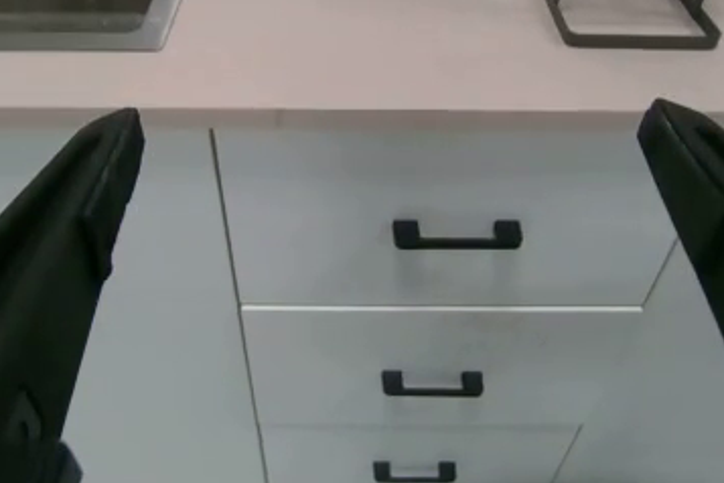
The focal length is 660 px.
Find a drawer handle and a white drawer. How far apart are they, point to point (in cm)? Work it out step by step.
Drawer handle: at (469, 390), depth ≈ 67.4 cm
White drawer: at (542, 354), depth ≈ 64.5 cm
Gap across the image ≈ 8.0 cm
Depth gap = 67.4 - 64.5 = 2.9 cm
Total distance = √(gap across the image² + depth gap²) = √(8.0² + 2.9²) = 8.5 cm
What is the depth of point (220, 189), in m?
0.484
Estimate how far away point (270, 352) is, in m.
0.647
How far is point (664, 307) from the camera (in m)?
0.587
